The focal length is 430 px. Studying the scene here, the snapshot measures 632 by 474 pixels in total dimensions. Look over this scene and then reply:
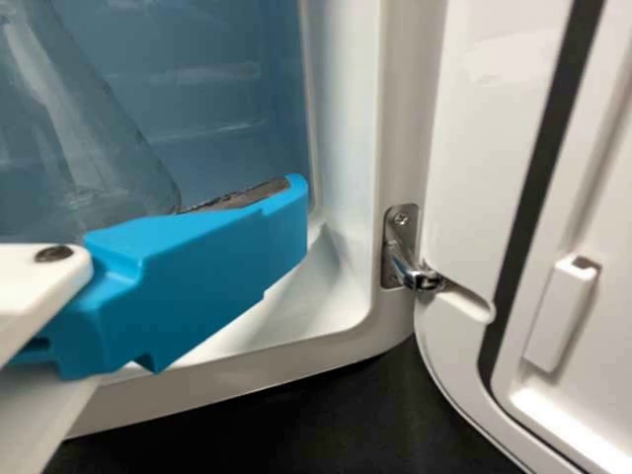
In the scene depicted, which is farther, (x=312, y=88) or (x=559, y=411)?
(x=312, y=88)

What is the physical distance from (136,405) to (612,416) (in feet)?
0.496

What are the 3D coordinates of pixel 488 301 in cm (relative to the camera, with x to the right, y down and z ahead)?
(4.9, 1.8, 12.1)

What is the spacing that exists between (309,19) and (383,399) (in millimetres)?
150

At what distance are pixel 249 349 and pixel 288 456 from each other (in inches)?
1.57

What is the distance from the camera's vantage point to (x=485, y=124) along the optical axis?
0.102 m

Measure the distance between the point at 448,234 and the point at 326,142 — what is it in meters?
0.076

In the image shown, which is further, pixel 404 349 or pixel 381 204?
pixel 404 349

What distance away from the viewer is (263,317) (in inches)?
6.77

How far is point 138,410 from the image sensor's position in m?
0.163

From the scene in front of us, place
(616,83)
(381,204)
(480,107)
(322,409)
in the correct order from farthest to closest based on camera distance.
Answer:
1. (322,409)
2. (381,204)
3. (480,107)
4. (616,83)

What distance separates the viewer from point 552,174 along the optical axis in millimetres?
93

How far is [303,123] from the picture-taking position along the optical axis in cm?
20.8

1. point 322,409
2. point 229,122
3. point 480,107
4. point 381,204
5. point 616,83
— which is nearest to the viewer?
point 616,83

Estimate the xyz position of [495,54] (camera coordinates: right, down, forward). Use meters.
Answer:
(0.040, -0.040, 0.094)

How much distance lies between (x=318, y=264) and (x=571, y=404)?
0.352ft

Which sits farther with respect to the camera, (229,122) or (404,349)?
(229,122)

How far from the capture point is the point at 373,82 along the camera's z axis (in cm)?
11.8

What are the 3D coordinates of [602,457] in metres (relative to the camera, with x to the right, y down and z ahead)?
(0.075, 0.057, 0.112)

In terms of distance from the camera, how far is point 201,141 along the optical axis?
1.038 feet

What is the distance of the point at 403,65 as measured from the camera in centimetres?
11.3

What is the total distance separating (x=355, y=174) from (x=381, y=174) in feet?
0.063

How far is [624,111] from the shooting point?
8.3cm
